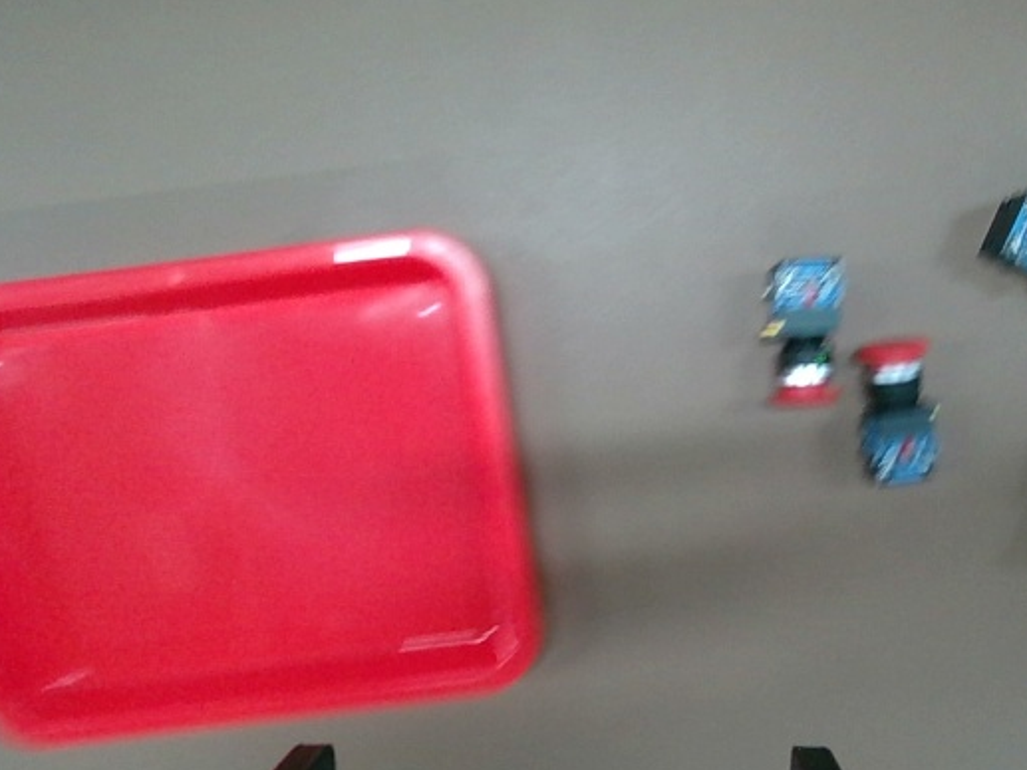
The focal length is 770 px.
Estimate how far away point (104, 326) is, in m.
0.437
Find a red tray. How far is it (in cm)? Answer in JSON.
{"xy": [247, 509], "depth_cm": 46.5}
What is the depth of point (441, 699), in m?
0.498
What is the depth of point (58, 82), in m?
0.411
